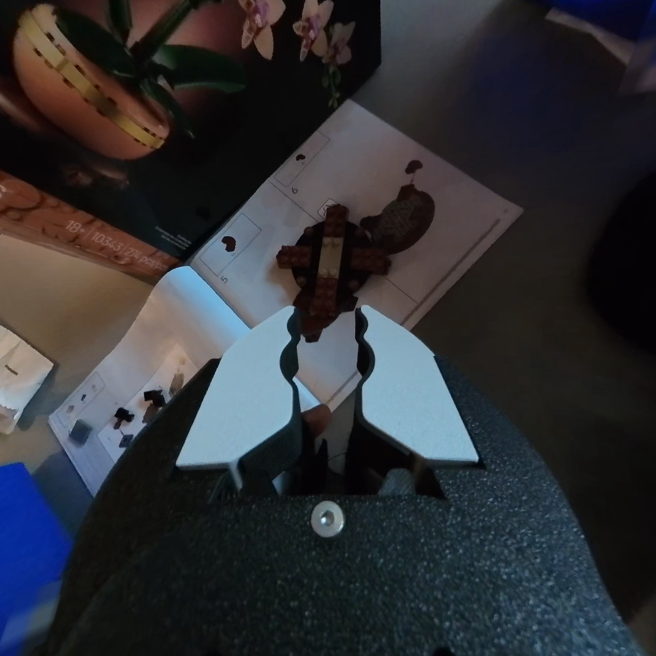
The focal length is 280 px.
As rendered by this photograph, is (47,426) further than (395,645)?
Yes

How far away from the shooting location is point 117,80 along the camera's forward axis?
132 millimetres

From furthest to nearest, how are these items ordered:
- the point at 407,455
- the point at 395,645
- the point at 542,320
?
1. the point at 542,320
2. the point at 407,455
3. the point at 395,645

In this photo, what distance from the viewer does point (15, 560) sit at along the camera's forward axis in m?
0.190

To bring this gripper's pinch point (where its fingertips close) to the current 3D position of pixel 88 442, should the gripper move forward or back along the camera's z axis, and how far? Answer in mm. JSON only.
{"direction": "forward", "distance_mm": 95}

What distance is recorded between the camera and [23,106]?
0.120 m

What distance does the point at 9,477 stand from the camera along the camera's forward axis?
0.224 m

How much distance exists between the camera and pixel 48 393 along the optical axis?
0.256 metres

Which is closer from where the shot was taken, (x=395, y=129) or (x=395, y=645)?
(x=395, y=645)

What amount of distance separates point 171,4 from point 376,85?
163 millimetres

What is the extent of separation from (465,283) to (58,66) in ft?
0.786

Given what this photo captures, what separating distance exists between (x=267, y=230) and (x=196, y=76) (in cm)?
10.1

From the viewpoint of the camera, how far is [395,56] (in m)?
0.230

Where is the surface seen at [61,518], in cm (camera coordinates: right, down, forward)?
(-22.7, 16.2, 23.5)

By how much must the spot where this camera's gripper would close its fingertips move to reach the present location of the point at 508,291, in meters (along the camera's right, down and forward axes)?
(0.122, -0.016, 0.043)

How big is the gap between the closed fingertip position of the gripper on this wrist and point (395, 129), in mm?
177

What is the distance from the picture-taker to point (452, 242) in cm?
20.0

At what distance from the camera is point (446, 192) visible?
20.6 cm

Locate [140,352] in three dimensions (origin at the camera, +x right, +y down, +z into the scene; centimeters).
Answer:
(-16.4, 2.1, 24.1)

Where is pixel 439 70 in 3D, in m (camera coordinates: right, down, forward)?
(0.089, -0.206, 0.220)

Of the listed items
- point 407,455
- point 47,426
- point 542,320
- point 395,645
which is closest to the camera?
point 395,645

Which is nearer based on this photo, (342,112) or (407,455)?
(407,455)

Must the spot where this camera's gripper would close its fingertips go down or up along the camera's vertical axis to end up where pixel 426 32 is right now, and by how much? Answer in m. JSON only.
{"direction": "up", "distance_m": 0.234}

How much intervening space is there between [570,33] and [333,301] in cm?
26.3

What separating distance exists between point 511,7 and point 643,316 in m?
0.253

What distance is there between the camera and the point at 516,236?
7.52 inches

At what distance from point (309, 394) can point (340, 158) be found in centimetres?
19.3
